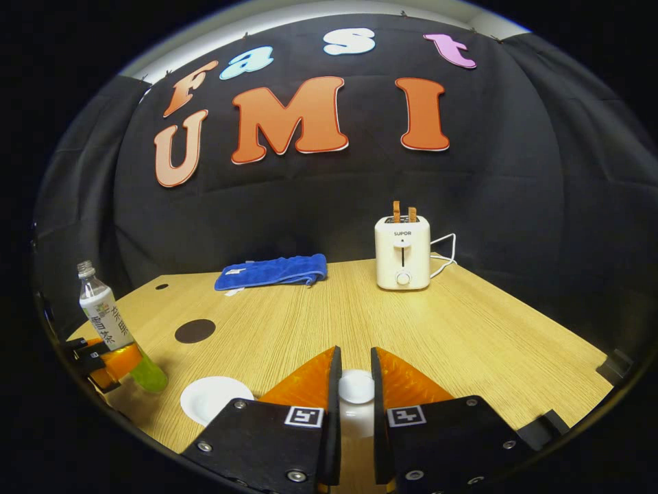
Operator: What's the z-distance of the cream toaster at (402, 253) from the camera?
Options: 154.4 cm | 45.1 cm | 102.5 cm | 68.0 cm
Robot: 45.1 cm
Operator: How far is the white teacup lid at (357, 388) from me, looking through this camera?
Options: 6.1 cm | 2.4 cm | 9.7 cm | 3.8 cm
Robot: 9.7 cm
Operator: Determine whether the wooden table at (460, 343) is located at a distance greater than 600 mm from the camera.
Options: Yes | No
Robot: No
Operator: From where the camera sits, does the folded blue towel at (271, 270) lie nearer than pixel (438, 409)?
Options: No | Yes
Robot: No
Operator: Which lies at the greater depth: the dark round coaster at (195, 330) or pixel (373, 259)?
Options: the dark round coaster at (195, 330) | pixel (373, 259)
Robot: pixel (373, 259)
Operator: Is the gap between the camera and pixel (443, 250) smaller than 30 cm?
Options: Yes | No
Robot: No
